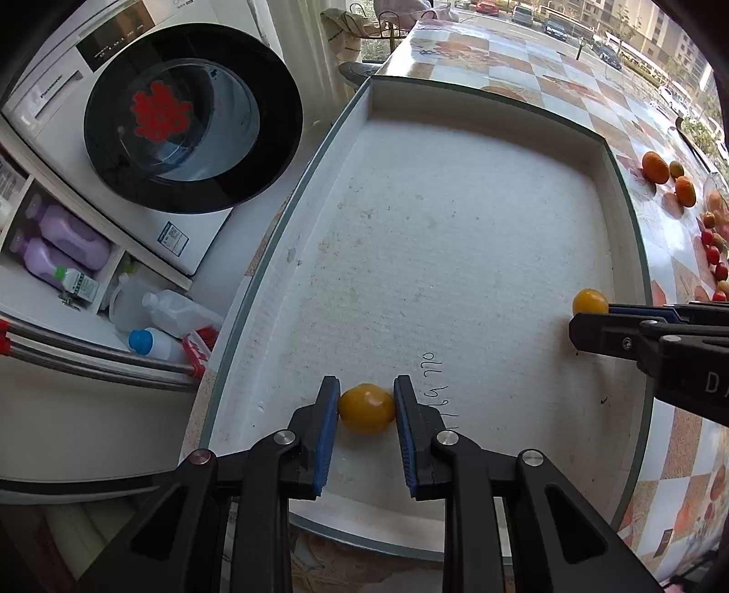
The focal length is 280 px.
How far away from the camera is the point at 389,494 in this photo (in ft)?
0.37

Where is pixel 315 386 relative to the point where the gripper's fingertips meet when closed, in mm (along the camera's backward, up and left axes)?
(-4, -2, 25)

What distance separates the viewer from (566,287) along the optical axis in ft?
0.45

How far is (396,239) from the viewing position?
0.15 meters

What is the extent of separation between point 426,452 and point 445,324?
2.96 inches

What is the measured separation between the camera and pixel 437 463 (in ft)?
0.23

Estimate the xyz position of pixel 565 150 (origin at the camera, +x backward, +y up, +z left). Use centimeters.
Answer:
(-17.1, 14.2, -17.5)

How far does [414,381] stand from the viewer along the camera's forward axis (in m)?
0.13

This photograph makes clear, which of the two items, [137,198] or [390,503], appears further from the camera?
[137,198]

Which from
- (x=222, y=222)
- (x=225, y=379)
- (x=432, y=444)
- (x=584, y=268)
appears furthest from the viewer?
(x=222, y=222)

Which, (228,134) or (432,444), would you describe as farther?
(228,134)

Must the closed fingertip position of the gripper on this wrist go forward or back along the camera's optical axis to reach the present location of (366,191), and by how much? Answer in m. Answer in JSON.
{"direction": "forward", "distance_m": 0.038}

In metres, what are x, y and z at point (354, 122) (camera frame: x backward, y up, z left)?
(-0.173, 0.139, 0.009)

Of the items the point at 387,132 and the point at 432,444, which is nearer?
the point at 432,444

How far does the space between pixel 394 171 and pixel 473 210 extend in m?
0.06

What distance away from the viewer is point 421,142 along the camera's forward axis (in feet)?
0.59

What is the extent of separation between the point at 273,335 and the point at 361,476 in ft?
0.28

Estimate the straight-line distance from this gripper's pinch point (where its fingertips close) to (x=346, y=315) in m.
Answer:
0.04

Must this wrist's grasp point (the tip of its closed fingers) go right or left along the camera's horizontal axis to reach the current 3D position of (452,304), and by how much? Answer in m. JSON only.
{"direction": "right", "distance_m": 0.044}

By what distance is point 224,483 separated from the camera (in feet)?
0.20

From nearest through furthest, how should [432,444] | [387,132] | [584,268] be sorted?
1. [432,444]
2. [584,268]
3. [387,132]

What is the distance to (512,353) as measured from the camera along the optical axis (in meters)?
0.13

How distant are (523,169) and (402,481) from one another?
21.7 centimetres

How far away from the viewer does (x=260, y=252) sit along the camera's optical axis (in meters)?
0.17

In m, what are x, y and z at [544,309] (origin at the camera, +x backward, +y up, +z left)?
(-0.133, 0.001, -0.098)

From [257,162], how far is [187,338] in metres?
0.42

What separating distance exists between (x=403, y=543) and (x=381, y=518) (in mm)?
19
